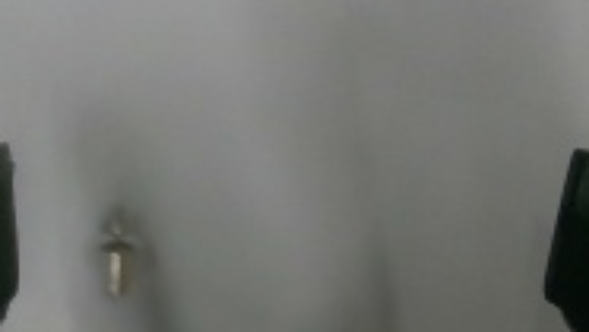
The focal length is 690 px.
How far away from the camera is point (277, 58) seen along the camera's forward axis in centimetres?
13.9

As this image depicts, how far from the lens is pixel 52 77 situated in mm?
131

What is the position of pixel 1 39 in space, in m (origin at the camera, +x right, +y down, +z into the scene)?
(-0.058, -0.025, 0.130)

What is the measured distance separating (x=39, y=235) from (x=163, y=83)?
0.04m

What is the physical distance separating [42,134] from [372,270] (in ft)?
0.23

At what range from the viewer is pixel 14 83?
130 mm

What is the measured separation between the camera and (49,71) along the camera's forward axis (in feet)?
0.43

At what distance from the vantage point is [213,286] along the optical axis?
13.7 cm

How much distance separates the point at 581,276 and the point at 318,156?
5.7 centimetres

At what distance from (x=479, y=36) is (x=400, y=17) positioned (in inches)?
0.67

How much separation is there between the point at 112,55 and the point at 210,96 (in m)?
0.02

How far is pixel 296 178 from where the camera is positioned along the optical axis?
14.0cm

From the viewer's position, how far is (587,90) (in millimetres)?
151

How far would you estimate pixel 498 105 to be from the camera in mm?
148

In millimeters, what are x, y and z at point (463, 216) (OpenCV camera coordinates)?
(34, 10, 146)

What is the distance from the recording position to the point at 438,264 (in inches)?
5.72

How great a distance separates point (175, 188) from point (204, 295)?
22 mm

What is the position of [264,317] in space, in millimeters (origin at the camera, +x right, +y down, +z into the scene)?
(-6, 30, 139)
